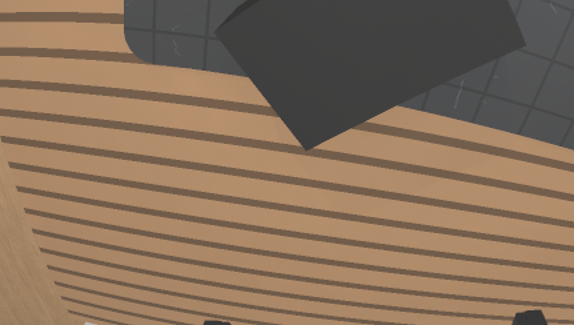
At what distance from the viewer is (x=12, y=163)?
23.8cm

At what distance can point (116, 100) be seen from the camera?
0.205 meters

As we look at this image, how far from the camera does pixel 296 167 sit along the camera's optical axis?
21.4 centimetres

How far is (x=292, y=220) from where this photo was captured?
9.21 inches

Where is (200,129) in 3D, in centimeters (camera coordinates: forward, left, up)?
(20.9, 4.1, 1.6)

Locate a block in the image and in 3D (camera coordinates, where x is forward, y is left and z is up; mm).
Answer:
[374, 21], at (135, -27, 45)

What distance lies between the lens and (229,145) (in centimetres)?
21.2

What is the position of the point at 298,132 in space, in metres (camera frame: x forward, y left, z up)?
(0.163, -0.004, 0.011)

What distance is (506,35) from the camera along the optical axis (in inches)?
5.09

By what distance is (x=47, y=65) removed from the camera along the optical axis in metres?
0.198

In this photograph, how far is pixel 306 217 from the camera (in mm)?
231
